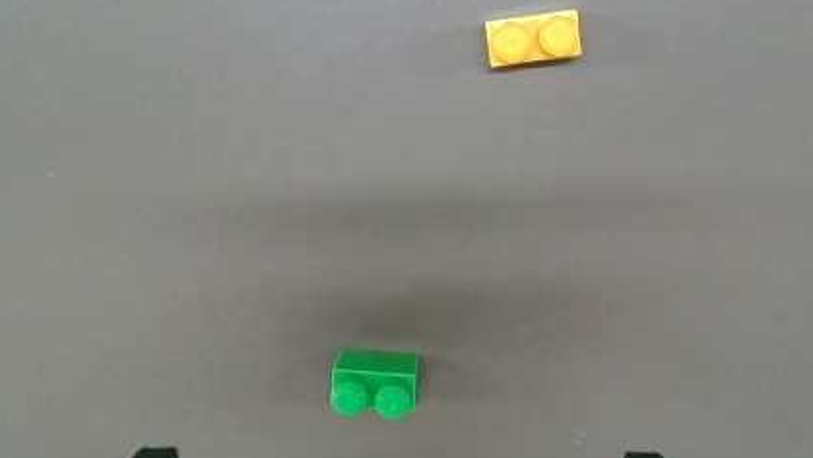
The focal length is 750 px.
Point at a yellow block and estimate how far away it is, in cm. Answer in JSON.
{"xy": [530, 39], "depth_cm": 50.6}
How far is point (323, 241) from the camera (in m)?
0.57
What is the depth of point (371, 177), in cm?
56.5
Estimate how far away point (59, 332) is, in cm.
59.1
